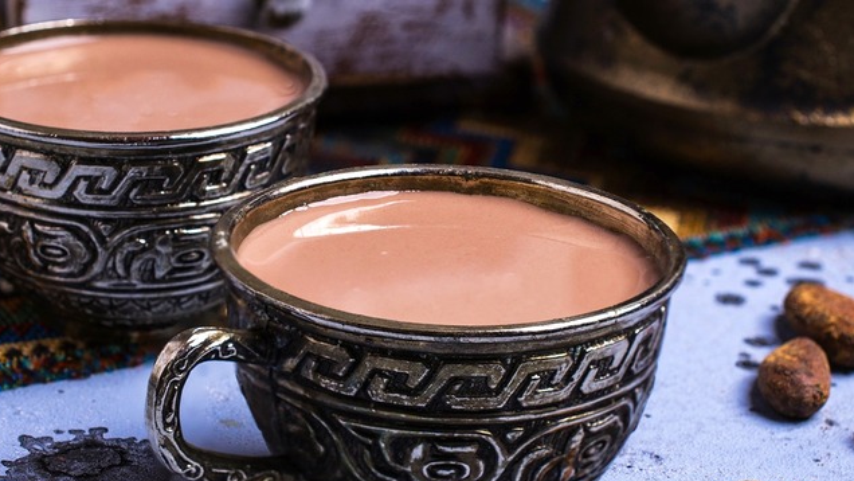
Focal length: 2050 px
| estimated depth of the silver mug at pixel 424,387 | 33.7 centimeters. |
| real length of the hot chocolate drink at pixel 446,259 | 7.7 centimeters. |
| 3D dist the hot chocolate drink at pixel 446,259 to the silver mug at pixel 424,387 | 5.1 centimeters. |
